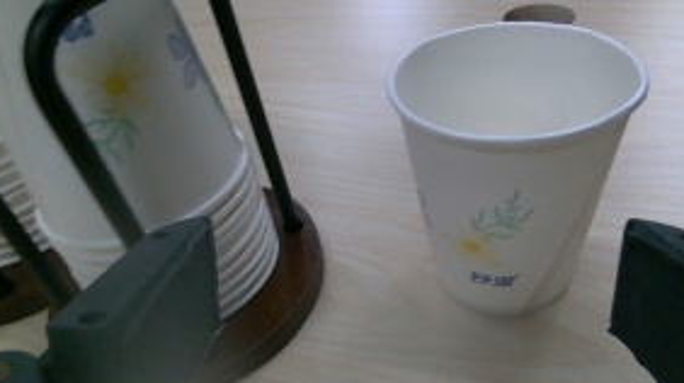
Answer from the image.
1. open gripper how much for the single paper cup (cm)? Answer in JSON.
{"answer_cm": 6.5}
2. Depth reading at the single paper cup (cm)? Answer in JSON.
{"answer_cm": 13.5}
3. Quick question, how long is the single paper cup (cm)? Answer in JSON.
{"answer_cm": 9.4}
